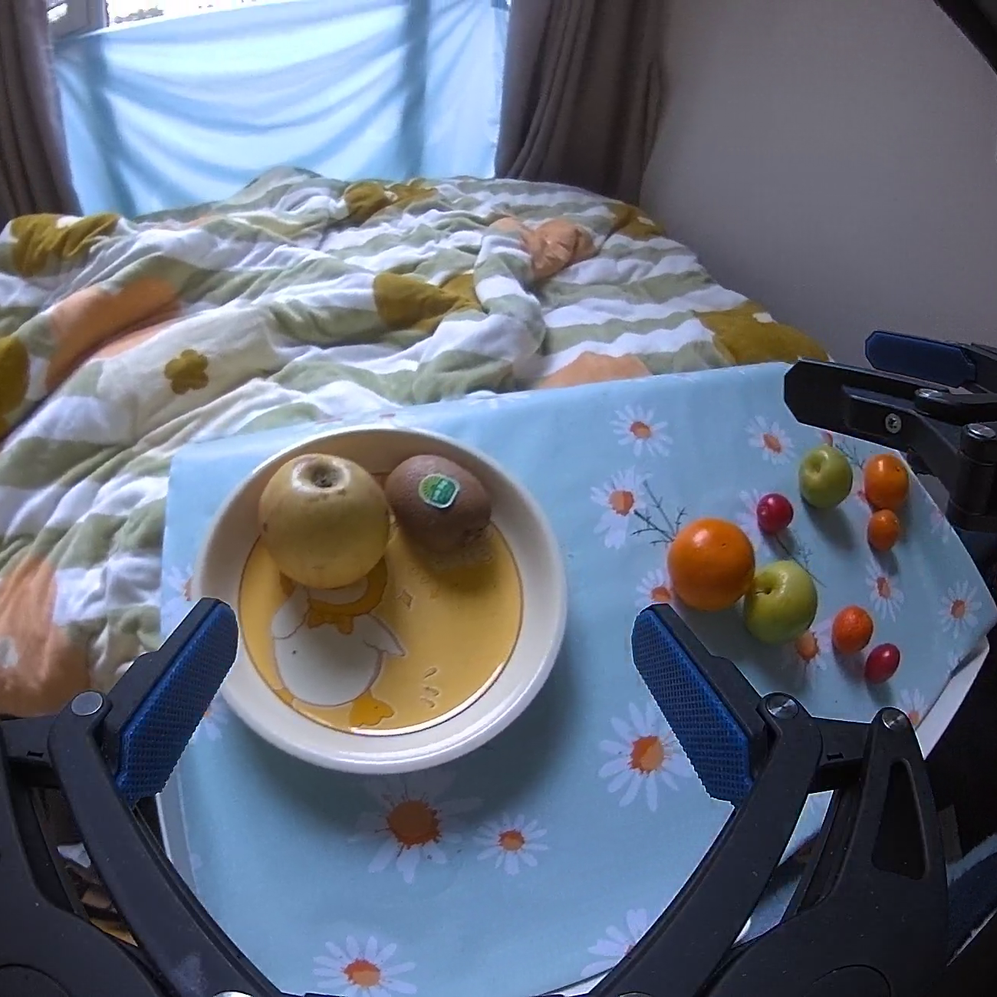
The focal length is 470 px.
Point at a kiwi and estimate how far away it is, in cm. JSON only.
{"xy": [442, 507], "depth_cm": 25.5}
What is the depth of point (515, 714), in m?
0.20
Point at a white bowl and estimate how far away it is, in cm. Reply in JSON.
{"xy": [378, 448], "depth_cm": 29.3}
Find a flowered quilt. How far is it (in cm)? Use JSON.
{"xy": [310, 285], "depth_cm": 70.2}
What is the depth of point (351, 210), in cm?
93.3
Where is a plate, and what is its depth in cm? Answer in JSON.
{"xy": [403, 669], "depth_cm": 23.4}
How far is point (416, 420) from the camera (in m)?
0.35
